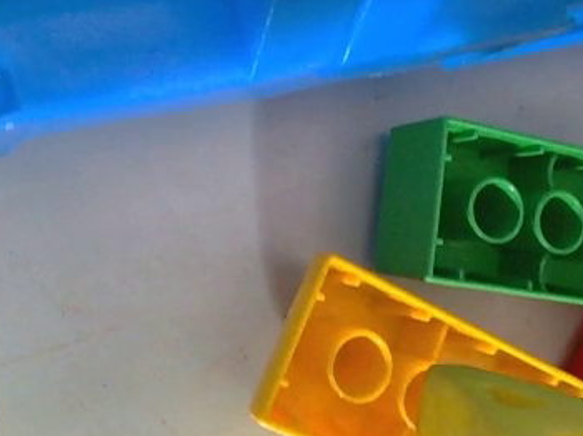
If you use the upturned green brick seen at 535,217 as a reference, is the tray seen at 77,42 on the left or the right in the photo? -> left
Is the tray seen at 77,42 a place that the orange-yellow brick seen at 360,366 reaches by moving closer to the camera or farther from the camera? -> closer
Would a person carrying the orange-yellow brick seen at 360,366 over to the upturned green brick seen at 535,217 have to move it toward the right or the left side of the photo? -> right
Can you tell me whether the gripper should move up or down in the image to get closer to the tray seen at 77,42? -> up
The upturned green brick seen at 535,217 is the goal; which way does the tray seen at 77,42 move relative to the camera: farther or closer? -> farther
